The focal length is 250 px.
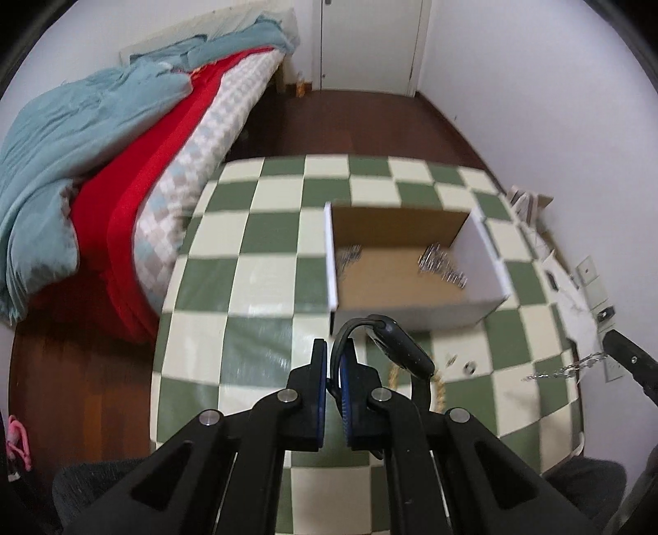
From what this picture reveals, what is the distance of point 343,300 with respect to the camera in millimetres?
274

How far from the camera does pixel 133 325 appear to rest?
372 mm

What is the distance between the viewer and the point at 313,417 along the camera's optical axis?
6.6cm

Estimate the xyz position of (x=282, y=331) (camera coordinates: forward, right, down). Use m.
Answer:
(0.255, -0.051, 0.054)

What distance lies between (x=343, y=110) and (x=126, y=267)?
1.701 m

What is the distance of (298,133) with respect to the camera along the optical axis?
126.7 centimetres

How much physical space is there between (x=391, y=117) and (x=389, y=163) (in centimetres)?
143.6

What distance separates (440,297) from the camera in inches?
10.98

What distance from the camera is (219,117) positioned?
20.45 inches

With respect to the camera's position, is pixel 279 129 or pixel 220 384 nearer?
pixel 220 384

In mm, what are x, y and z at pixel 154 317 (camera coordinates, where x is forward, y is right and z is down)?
(365, -314, 67)

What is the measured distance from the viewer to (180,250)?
0.999 ft

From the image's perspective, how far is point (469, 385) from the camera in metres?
0.227

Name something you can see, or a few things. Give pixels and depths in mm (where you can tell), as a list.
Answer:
- green-and-white checkered table (267, 264): 296 mm
- black smartwatch (401, 346)
- open cardboard box (405, 272): 295 mm
- white door (370, 41)
- bed (123, 173)

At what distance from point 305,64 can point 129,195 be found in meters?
2.010

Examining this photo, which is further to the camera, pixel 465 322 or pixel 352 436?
pixel 465 322

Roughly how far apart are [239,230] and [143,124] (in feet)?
1.539
